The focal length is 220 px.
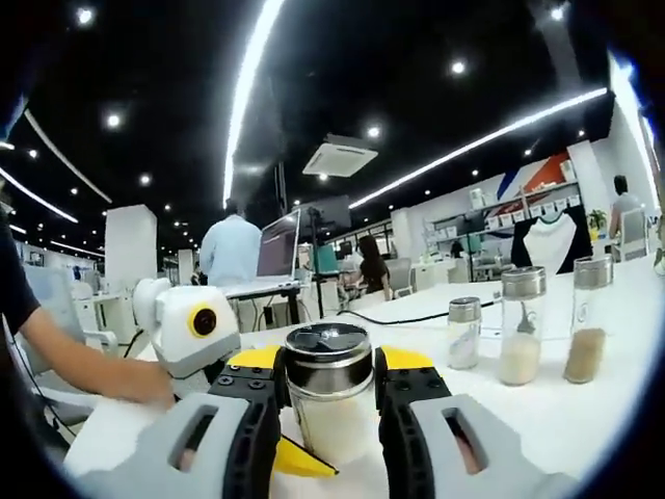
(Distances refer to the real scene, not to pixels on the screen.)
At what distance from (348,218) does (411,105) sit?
1.978 meters

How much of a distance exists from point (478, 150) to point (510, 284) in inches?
192.56

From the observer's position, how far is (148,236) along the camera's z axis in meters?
3.625

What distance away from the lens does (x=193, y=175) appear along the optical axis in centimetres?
318.6

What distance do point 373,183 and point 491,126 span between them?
116.19 inches

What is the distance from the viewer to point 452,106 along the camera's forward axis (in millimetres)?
2311

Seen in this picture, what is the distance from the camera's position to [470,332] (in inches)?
8.26

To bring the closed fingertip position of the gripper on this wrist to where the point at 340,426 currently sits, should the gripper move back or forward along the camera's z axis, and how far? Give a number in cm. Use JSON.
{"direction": "back", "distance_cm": 4.3}

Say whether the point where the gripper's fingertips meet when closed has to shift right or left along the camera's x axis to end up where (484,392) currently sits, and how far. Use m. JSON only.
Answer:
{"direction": "right", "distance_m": 0.148}

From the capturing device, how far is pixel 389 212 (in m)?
5.597

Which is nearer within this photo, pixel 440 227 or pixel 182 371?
pixel 182 371

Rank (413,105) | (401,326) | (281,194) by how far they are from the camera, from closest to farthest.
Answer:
(401,326), (281,194), (413,105)

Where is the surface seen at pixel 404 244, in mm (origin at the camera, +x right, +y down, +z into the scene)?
(1881, -114, 5387)

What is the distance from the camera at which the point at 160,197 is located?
352.0 centimetres

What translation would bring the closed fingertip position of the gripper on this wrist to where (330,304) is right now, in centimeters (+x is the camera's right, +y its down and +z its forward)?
(-1.1, 49.5, 203.2)

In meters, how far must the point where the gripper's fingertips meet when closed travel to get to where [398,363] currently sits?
0.050

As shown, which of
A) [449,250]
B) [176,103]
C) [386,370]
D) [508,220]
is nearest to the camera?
[386,370]

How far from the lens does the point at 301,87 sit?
78.70 inches

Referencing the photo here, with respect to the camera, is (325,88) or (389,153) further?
(389,153)

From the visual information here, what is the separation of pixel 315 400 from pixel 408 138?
12.777ft

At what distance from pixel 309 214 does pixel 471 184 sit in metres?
4.584

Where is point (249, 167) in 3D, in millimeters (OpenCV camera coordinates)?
(-324, -326, 794)

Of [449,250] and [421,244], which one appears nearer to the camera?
[449,250]

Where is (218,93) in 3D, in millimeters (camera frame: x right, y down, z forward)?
(-1238, -1725, 1726)

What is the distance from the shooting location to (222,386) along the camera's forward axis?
6.0cm

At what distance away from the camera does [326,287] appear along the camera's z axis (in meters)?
2.178

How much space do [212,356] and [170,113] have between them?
9.761 ft
